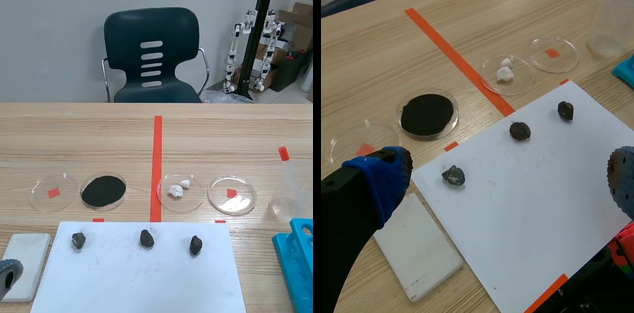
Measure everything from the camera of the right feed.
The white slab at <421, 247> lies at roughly 274 millimeters from the camera.
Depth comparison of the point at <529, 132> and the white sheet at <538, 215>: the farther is the point at <529, 132>.
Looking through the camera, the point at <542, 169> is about 333 millimeters away.
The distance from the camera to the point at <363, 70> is 428 millimeters.
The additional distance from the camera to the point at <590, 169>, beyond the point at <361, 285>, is 69 millimeters.
